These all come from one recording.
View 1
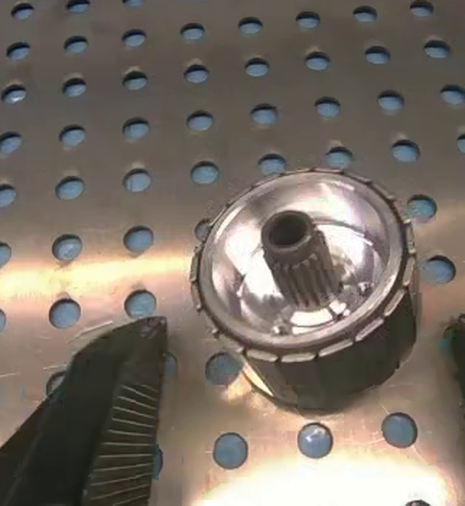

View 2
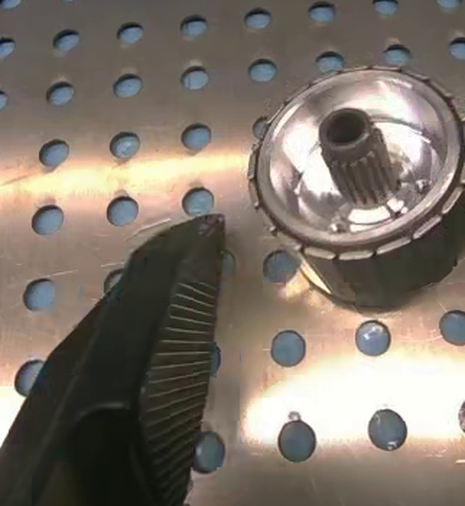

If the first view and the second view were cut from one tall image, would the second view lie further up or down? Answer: down
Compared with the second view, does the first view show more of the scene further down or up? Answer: up
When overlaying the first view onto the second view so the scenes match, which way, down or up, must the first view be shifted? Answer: up
